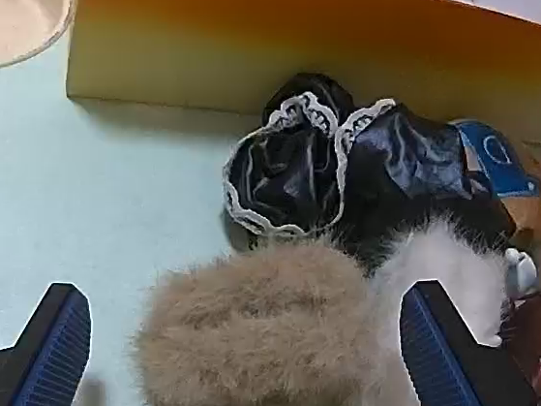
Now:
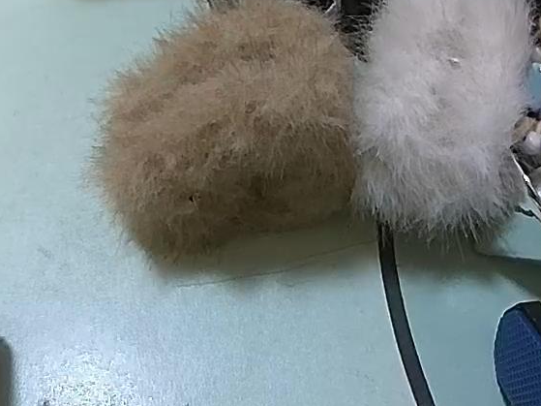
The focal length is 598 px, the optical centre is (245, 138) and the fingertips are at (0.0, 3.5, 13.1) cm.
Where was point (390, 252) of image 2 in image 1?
out of view
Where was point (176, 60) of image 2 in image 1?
[233, 283]
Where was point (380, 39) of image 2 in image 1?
[391, 284]
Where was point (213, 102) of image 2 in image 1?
[273, 342]
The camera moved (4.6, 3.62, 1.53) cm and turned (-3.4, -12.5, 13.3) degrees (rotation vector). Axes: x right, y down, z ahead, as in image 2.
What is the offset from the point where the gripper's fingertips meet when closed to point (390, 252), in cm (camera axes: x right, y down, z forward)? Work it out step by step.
Same point in image 1: out of view, so can't triangulate
Depth by eye: about 12.5 cm
Right of the camera = (x - centre x) * depth / focal length = (390 - 245) * 12.5 / 598 = 3.0 cm
Down from the camera = (y - centre y) * depth / focal length = (252 - 138) * 12.5 / 598 = 2.4 cm
Offset = (right, down, depth) - fingertips = (3.0, 2.4, 12.5) - (0.0, 3.5, 13.1) = (3.0, -1.1, -0.6) cm
Between the fingers? maybe
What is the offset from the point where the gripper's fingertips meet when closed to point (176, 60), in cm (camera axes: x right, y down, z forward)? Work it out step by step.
Same point in image 1: (233, 283)
Lens distortion: small
Corrected for the turn = (233, 283) rotated by (3.4, 12.5, -13.3) degrees = (394, 233)
Disparity in x = 394 - 176 = 218 px
Pixels from centre = 394 - 245 = 149 px
Depth = (focal length * move right - pixels from centre * move ahead) / disparity = (598 * 4.6 - 149 * 1.53) / 218 = (2750.8 - 227.97) / 218 = 2522.83 / 218 = 11.6 cm
Right of the camera = (x - centre x) * depth / focal length = (176 - 245) * 11.6 / 598 = -1.3 cm
Down from the camera = (y - centre y) * depth / focal length = (60 - 138) * 11.6 / 598 = -1.5 cm
Offset = (right, down, depth) - fingertips = (-1.3, -1.5, 11.6) - (0.0, 3.5, 13.1) = (-1.3, -5.0, -1.5) cm
Between the fingers? no
